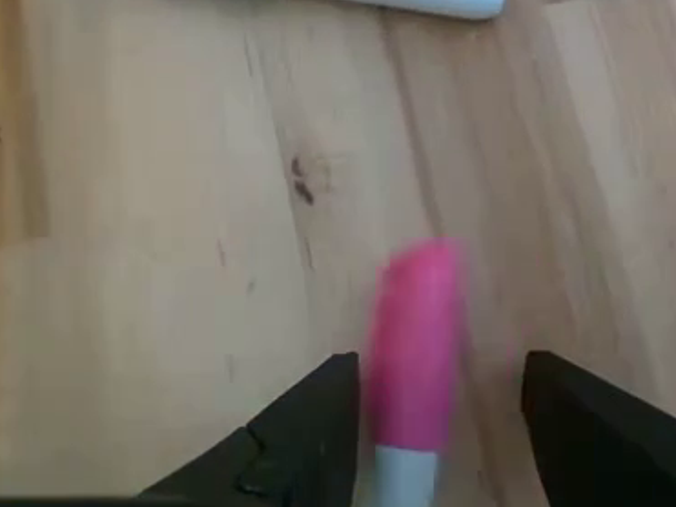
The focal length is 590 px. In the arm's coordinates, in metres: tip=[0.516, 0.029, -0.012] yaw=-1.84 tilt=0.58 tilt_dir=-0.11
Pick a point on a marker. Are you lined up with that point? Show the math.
Marker: pixel (409, 383)
Spot straight below the gripper: (448, 382)
Offset right in the picture ~ -0.007 m
Offset up in the picture ~ 0.000 m
Picture right, in the arm's axes = (cos(yaw), sin(yaw)) = (cos(-1.84), sin(-1.84)) = (-0.266, -0.964)
Picture up, in the arm's axes = (-sin(yaw), cos(yaw)) = (0.964, -0.266)
Move = offset right * picture right + offset up * picture up = -0.007 * (-0.266, -0.964) + 0.000 * (0.964, -0.266) = (0.002, 0.007) m
Goal = tip + move = (0.516, 0.029) + (0.002, 0.007) = (0.518, 0.036) m
Length of the move = sqrt(0.002**2 + 0.007**2) = 0.007 m
Lined up (within 0.02 m)? 0.007 < 0.02, so yes
